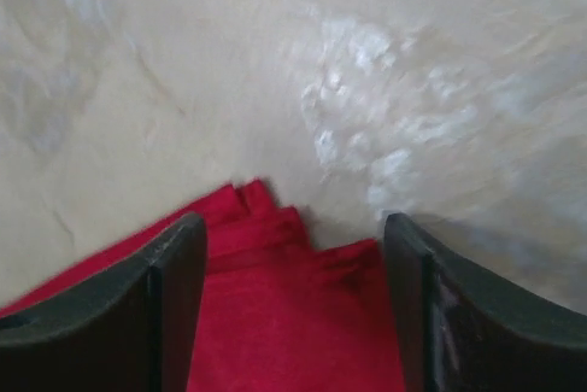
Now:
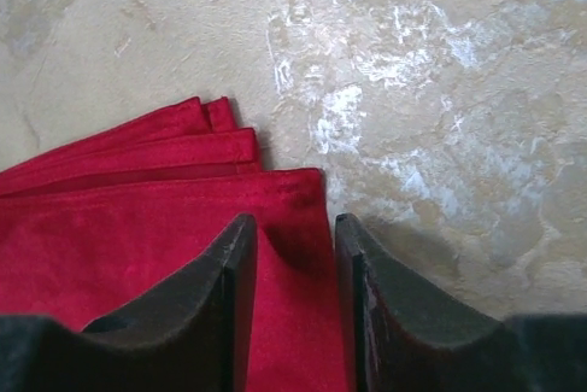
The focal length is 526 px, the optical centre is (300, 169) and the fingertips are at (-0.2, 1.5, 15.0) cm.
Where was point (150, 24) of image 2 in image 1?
[177, 109]
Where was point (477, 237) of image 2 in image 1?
[554, 286]
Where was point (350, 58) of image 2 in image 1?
[393, 123]
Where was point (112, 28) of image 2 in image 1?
[139, 116]
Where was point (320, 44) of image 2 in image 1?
[359, 112]
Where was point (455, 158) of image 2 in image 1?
[516, 210]
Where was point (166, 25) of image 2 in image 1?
[195, 109]
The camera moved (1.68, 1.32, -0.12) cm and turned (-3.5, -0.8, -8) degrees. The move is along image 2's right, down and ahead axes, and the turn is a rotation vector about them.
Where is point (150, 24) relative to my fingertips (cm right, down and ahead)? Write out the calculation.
In image 1: (177, 109)
Lens distortion: small
Corrected for the turn = (177, 109) rotated by (3.5, 0.8, 8) degrees = (195, 60)
Disparity in x = 195 - 150 = 45 px
Pixels from centre = 195 - 300 = -105 px
Depth = (focal length · move right - pixels from centre · move ahead) / disparity = (526 · 1.68 - (-105) · (-0.12)) / 45 = (883.68 - 12.6) / 45 = 871.08 / 45 = 19.4 cm
Right of the camera = (x - centre x) · depth / focal length = (150 - 300) · 19.4 / 526 = -5.5 cm
Down from the camera = (y - centre y) · depth / focal length = (24 - 169) · 19.4 / 526 = -5.3 cm
From the fingertips = (right, down, depth) - fingertips = (-5.5, -5.3, 19.4) - (-0.2, 1.5, 15.0) = (-5.3, -6.8, 4.4) cm
Between the fingers? no
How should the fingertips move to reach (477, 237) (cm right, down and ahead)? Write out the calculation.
In image 1: (554, 286)
Lens distortion: small
Corrected for the turn = (554, 286) rotated by (3.5, 0.8, 8) degrees = (543, 288)
Disparity in x = 543 - 477 = 66 px
Pixels from centre = 543 - 300 = 243 px
Depth = (focal length · move right - pixels from centre · move ahead) / disparity = (526 · 1.68 - 243 · (-0.12)) / 66 = (883.68 - (-29.16)) / 66 = 912.84 / 66 = 13.8 cm
Right of the camera = (x - centre x) · depth / focal length = (477 - 300) · 13.8 / 526 = 4.6 cm
Down from the camera = (y - centre y) · depth / focal length = (237 - 169) · 13.8 / 526 = 1.8 cm
From the fingertips = (right, down, depth) - fingertips = (4.6, 1.8, 13.8) - (-0.2, 1.5, 15.0) = (4.8, 0.3, -1.2) cm
Between the fingers? maybe
